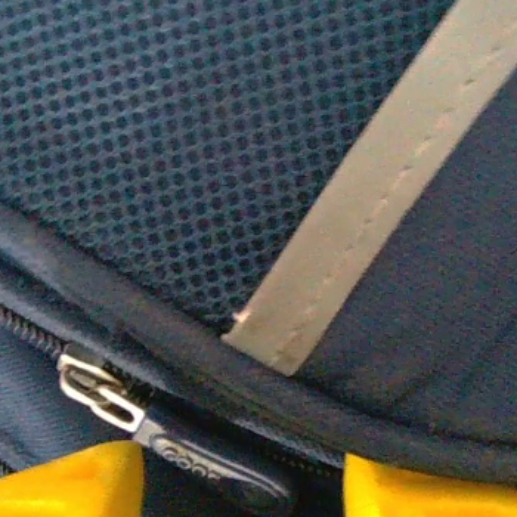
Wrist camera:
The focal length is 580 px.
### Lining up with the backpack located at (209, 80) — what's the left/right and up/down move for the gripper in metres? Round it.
0.00 left / 0.06 up

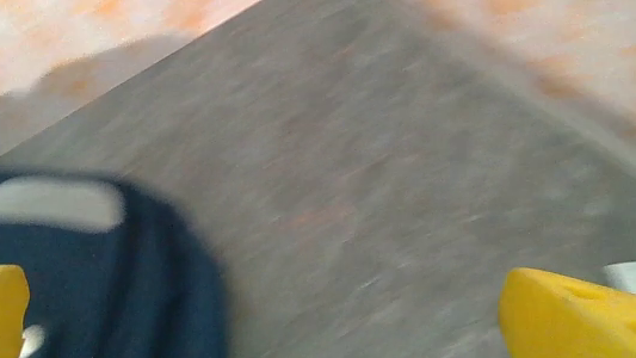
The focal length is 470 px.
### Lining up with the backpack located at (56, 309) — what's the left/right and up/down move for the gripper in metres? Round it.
0.13 left / 0.15 down

